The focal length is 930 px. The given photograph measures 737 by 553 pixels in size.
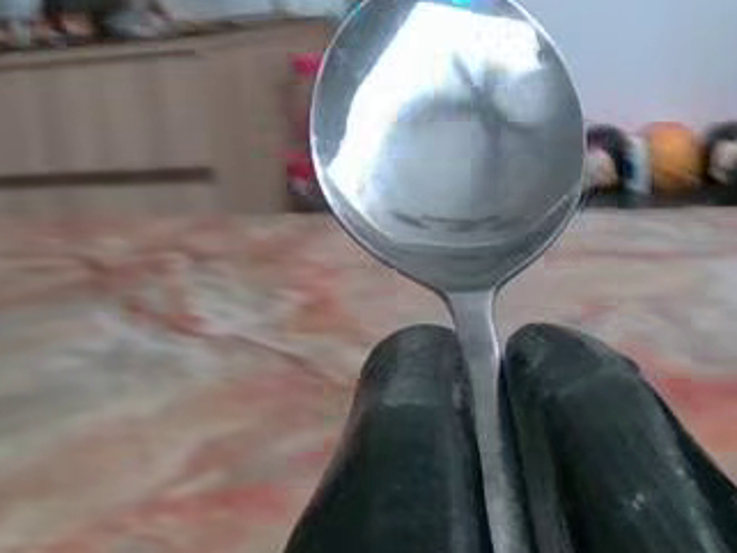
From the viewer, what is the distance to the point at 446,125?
0.127 meters

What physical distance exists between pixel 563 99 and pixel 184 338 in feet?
1.638

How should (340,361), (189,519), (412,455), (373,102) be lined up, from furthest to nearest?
(340,361)
(189,519)
(373,102)
(412,455)

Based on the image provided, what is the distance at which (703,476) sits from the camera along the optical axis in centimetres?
7.0

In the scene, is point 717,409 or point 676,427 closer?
point 676,427

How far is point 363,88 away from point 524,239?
3.1cm

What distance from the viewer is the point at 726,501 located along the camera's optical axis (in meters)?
0.068

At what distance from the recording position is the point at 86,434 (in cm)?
47.6

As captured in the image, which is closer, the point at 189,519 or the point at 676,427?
the point at 676,427

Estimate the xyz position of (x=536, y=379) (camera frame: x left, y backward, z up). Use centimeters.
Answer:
(-1.6, -8.6, -1.0)

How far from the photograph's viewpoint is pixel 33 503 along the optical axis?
412 millimetres

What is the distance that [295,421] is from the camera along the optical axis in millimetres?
470

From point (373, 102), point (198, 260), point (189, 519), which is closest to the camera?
point (373, 102)

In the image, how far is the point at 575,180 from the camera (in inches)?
4.88

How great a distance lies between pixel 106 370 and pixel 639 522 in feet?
1.712

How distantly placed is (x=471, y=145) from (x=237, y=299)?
552 millimetres

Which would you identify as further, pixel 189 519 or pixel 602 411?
pixel 189 519

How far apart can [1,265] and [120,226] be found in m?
0.121

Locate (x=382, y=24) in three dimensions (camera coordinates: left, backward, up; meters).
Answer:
(-0.002, -0.132, 0.036)

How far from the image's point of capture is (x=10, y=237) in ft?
3.054

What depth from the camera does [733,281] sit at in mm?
620

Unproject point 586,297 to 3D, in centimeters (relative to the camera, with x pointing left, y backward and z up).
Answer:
(-14.4, -61.1, -1.4)
